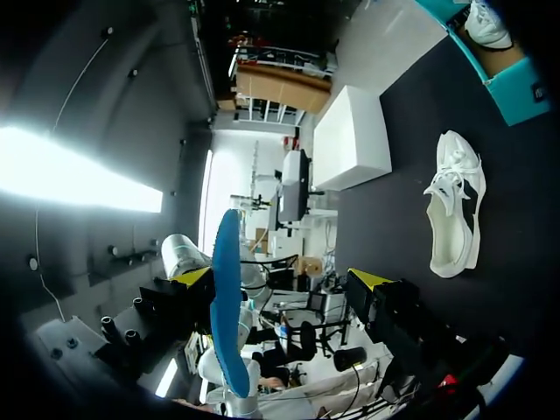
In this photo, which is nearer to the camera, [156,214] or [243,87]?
[243,87]

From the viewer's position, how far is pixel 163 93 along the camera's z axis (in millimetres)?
2612

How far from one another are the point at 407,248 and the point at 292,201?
151.1cm

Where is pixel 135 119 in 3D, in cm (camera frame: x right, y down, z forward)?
(-239.3, -142.6, 206.8)

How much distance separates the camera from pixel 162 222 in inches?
141.05

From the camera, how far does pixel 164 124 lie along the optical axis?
3047 mm

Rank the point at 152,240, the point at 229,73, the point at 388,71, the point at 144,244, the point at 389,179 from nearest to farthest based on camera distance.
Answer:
the point at 389,179
the point at 388,71
the point at 144,244
the point at 152,240
the point at 229,73

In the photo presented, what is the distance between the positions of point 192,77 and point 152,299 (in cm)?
445.0

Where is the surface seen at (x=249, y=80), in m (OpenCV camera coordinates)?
(-0.576, -2.305, 2.774)

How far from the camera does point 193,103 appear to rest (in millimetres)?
3756

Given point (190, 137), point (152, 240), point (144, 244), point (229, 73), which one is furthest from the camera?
point (190, 137)

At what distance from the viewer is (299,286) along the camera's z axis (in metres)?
2.493

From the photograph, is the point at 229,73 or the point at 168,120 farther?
the point at 229,73

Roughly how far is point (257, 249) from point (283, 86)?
360.6 centimetres

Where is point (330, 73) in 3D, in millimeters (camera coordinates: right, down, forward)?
(891, -2417, 2660)

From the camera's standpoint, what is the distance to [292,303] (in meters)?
2.097

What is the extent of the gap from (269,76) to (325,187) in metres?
2.931

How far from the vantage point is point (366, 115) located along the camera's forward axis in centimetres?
49.9

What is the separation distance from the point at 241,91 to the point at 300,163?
2.573 metres

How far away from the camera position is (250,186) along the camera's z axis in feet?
13.760

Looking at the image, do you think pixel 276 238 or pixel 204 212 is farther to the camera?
pixel 204 212

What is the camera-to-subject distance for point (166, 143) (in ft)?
11.042

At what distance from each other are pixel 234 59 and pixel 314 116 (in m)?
2.443
